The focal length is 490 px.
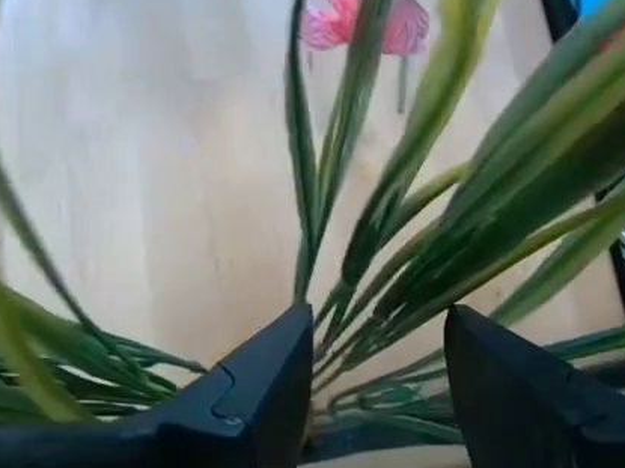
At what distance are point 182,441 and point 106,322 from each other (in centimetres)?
34.4

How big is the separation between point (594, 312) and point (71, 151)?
1.411 ft

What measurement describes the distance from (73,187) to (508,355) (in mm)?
355

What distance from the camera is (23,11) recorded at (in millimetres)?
384

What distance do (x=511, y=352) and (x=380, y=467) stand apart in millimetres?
287

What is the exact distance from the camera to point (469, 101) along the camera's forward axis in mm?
413

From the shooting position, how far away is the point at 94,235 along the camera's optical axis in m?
0.358

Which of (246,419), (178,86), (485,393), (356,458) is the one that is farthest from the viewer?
(178,86)

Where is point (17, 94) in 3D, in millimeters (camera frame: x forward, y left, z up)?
(371, 217, 103)

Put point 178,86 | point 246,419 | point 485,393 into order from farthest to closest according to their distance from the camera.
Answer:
point 178,86, point 485,393, point 246,419

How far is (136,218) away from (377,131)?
199 mm

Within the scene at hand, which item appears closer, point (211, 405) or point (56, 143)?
point (211, 405)

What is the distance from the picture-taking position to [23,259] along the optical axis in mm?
348

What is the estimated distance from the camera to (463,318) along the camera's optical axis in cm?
9.7

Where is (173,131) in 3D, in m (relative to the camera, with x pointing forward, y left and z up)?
(0.380, 0.105, 0.078)

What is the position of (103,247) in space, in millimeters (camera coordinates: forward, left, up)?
(357, 149, -10)

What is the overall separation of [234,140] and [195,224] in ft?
0.239

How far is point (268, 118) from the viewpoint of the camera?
39.2cm

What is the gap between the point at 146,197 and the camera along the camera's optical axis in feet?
1.205

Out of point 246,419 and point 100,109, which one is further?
point 100,109

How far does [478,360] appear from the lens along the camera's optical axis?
87 mm

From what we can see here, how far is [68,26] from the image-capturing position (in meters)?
0.386

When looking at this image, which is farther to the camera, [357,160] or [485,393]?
[357,160]
